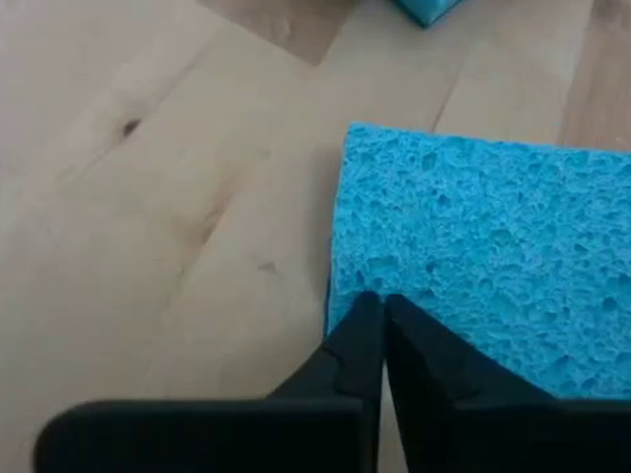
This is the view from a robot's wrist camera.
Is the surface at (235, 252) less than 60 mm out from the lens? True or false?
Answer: false
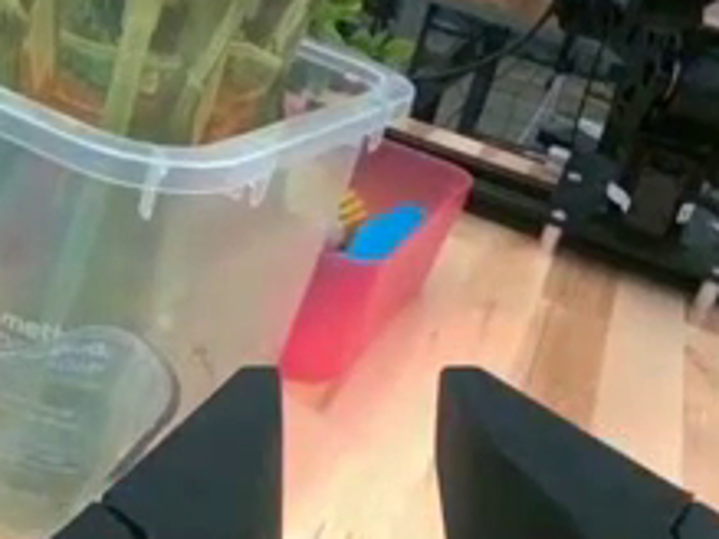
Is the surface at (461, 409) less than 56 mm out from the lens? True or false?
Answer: false
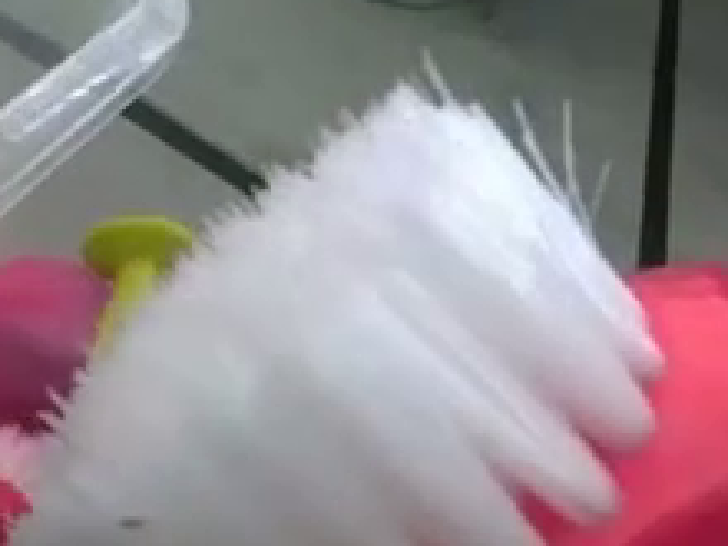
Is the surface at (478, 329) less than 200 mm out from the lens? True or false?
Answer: true
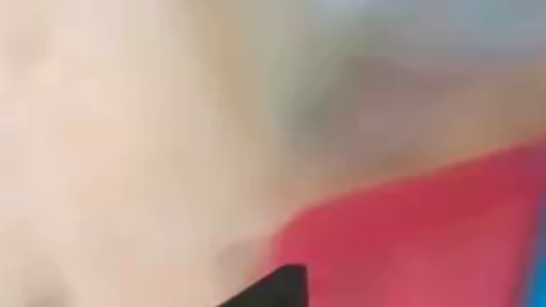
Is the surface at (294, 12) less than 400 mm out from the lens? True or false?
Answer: true
